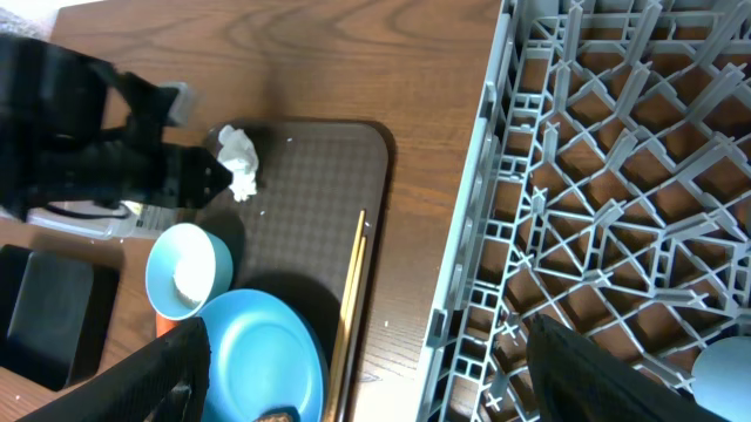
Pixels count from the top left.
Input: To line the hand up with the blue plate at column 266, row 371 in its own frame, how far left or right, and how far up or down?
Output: Left 12.6 centimeters / down 29.1 centimeters
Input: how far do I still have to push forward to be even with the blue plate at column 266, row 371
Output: 25.8 centimeters
